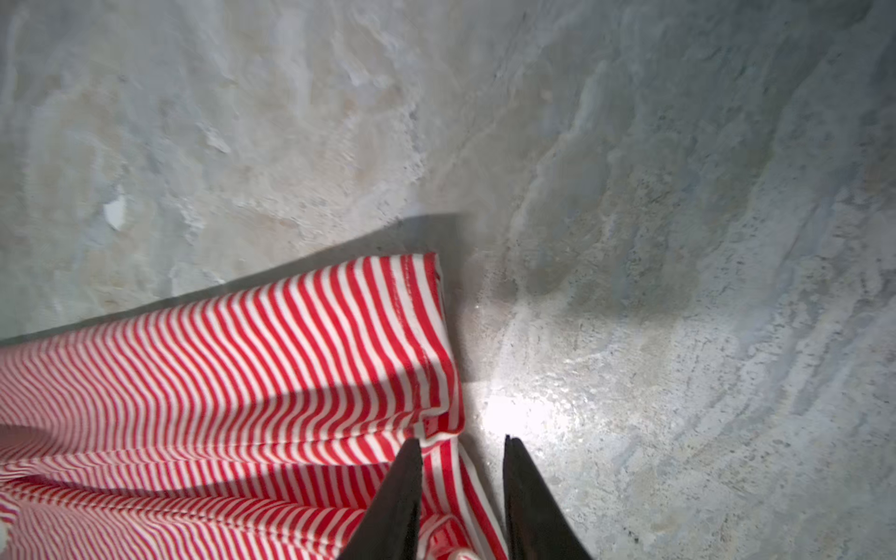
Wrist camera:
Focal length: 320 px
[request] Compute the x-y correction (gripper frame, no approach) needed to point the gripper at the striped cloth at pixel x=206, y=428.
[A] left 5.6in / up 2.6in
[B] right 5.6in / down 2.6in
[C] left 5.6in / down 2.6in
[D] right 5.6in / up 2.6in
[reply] C
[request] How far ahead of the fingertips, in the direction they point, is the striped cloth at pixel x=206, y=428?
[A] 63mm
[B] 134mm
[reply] A
